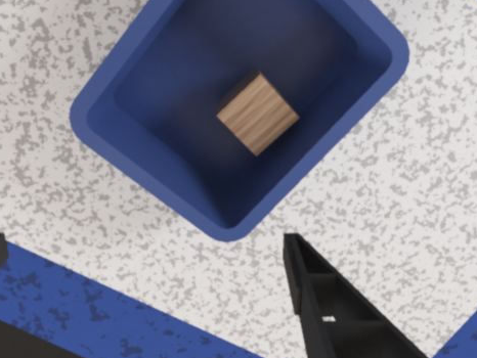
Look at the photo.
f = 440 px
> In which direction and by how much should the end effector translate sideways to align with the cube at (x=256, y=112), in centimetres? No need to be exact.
right by 4
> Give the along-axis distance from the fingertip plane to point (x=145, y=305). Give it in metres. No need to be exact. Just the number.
0.12
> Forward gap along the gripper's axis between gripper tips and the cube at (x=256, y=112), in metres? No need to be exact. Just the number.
0.08
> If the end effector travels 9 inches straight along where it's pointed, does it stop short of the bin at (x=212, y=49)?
no
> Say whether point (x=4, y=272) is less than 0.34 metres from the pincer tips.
yes
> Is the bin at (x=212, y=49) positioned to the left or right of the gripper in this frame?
right
